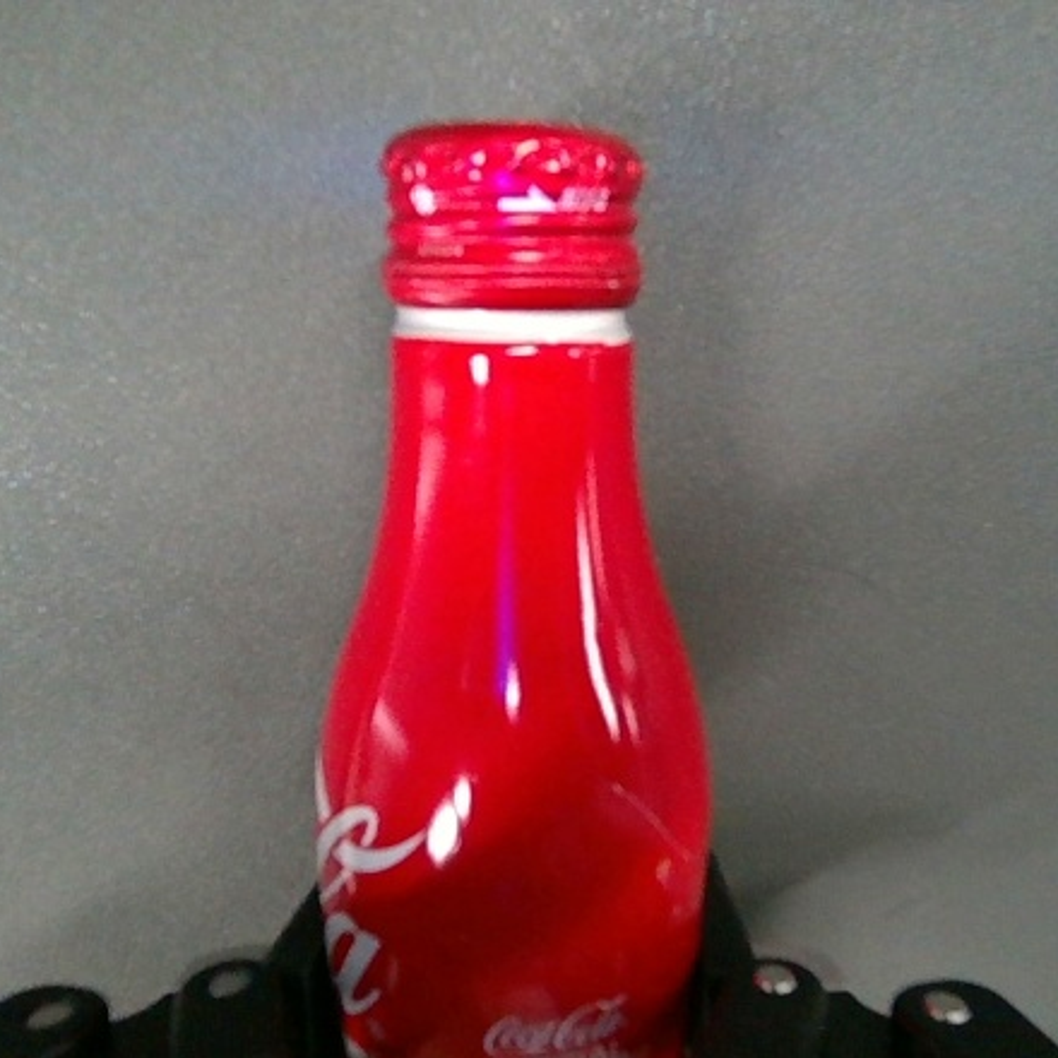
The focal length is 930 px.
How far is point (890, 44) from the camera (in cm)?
12.2
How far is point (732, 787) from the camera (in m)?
0.15
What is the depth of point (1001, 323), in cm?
13.4
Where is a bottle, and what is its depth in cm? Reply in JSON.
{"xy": [515, 780], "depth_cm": 10.3}
